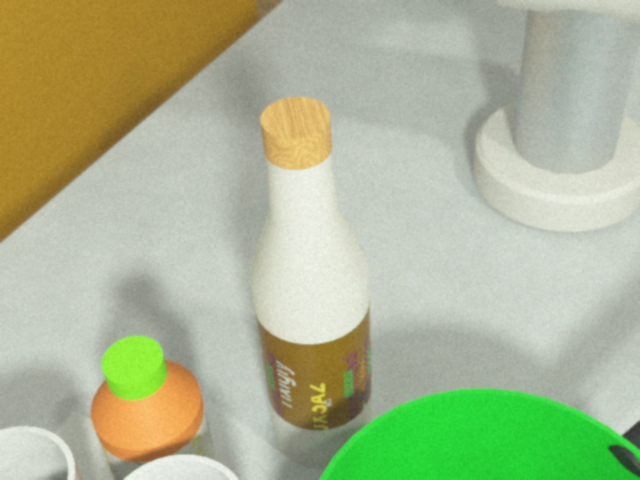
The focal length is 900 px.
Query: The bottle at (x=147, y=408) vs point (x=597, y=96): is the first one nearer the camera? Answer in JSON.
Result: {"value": true}
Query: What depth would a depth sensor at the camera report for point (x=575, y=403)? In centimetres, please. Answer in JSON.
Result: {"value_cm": 54.7}
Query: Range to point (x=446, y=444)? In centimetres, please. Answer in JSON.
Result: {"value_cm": 46.6}
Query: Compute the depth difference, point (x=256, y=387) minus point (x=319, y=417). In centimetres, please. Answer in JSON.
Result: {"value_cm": 8.2}
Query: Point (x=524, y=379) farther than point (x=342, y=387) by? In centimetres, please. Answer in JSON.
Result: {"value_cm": 8.8}
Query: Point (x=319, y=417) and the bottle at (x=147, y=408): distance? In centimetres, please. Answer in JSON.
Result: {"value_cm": 9.7}
